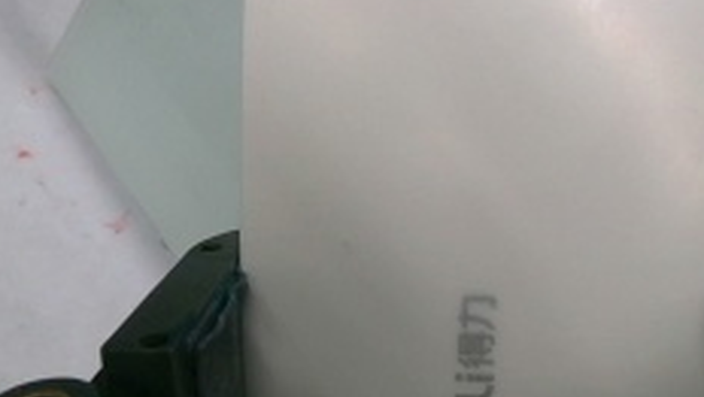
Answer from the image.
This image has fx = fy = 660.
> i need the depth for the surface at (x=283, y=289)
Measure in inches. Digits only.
3.4
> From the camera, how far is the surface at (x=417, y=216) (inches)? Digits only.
3.2
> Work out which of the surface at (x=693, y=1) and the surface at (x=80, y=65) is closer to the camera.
surface at (x=693, y=1)
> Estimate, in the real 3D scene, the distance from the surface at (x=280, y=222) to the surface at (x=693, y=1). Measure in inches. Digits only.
2.2
